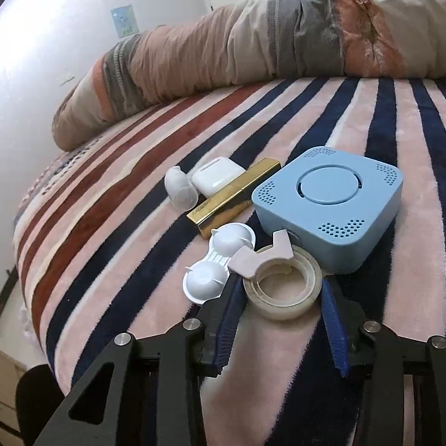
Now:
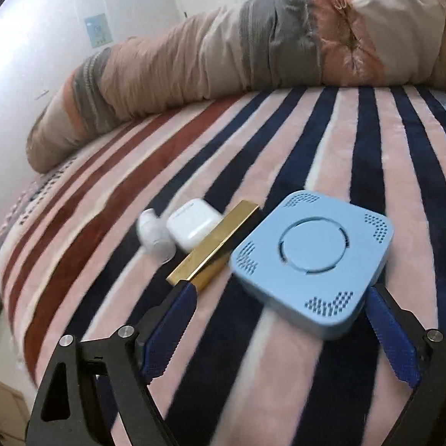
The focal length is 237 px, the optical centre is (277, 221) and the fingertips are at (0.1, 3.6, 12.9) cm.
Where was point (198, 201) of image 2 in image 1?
[224, 158]
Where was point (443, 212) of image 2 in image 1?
out of view
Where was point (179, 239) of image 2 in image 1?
[203, 188]
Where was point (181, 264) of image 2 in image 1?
[203, 204]
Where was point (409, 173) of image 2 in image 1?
[421, 145]
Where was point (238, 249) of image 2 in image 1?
[259, 188]
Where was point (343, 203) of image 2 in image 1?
[357, 156]
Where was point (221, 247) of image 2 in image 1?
[243, 190]
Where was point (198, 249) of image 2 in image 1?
[221, 193]
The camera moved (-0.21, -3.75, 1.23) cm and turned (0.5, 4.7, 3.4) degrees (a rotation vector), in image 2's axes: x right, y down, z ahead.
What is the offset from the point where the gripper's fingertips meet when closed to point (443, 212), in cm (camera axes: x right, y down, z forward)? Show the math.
Match in image 1: out of view, so can't triangulate
Estimated depth ≈ 16.3 cm
Right of the camera ≈ 13.9 cm
Down from the camera ≈ -0.7 cm
From the fingertips = (right, down, depth) − fingertips = (13.9, -0.7, 16.3) − (0.1, 3.6, 12.9) = (13.8, -4.3, 3.4) cm
Between the fingers? no
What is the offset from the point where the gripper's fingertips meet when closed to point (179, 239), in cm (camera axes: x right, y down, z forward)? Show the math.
Match in image 1: (203, 188)
Lens distortion: small
With the camera's turn undone = (203, 188) rotated by (-0.5, -4.7, -3.4) degrees = (179, 194)
Shift in y = 194 − 239 = -45 px
Pixels from centre = 194 − 221 = -27 px
Depth = (focal length × move down − pixels from centre × move ahead) ÷ shift = (237 × (-3.75) − (-27) × 1.23) ÷ (-45) = (-888.75 − (-33.21)) ÷ (-45) = -855.54 ÷ (-45) = 19.0 cm
Right of the camera ≈ -8.4 cm
Down from the camera ≈ 1.5 cm
From the fingertips = (right, down, depth) − fingertips = (-8.4, 1.5, 19.0) − (0.1, 3.6, 12.9) = (-8.5, -2.1, 6.1) cm
Between the fingers? no
